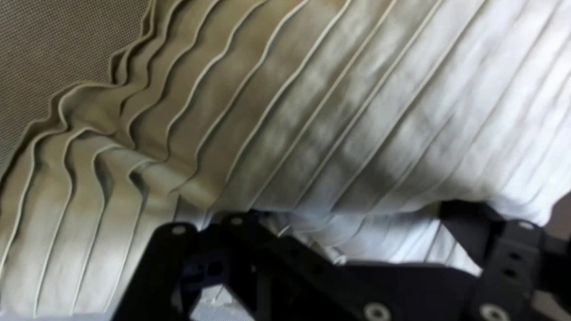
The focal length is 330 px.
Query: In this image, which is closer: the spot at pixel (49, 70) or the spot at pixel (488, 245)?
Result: That's the spot at pixel (488, 245).
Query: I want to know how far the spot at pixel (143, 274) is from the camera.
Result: Its depth is about 8.8cm.
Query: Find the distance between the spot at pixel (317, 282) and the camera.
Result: I'd estimate 7.9cm.
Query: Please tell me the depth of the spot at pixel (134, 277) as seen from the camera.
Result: It's about 8.7cm away.
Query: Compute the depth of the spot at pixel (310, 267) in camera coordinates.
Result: Roughly 8.5cm.
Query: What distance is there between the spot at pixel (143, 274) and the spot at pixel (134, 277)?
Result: That's roughly 0.2cm.
